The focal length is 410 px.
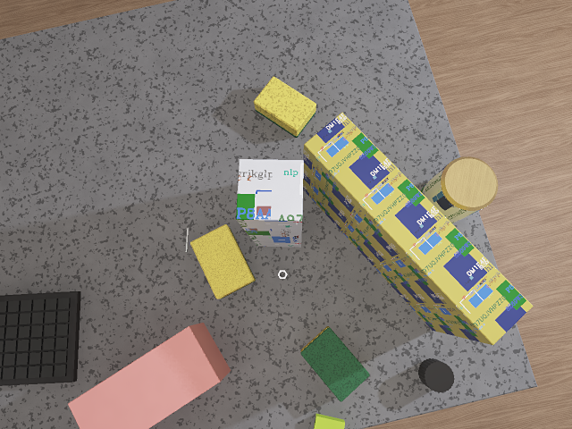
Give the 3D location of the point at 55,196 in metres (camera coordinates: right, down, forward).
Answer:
(-0.373, -0.030, 0.666)

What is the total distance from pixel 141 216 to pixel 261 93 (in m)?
0.273

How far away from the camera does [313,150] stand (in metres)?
0.462

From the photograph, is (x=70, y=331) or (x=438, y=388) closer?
(x=438, y=388)

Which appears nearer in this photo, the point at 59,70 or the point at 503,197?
the point at 59,70

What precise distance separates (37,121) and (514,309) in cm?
75.2

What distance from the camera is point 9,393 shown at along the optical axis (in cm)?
60.7

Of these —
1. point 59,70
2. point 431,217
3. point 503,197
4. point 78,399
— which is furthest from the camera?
point 503,197

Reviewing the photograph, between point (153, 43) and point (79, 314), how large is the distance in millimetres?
466

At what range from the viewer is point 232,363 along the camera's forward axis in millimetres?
606

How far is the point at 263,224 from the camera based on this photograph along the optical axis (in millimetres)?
447

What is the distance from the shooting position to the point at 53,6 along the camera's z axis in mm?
1760

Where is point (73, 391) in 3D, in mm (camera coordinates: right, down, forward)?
(-312, 260, 605)

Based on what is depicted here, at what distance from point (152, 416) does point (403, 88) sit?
612 millimetres

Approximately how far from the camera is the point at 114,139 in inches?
26.85

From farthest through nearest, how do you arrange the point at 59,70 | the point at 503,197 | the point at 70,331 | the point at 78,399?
the point at 503,197 > the point at 59,70 > the point at 70,331 > the point at 78,399

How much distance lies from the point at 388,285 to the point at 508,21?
1.576 meters

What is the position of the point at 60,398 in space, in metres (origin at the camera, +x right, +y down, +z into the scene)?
(-0.331, 0.270, 0.604)

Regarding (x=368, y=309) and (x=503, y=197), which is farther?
(x=503, y=197)

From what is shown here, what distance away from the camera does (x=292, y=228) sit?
464 mm

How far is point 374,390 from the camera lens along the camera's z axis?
0.592m

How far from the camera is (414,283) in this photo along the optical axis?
500 millimetres

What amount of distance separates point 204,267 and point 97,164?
25.6 centimetres
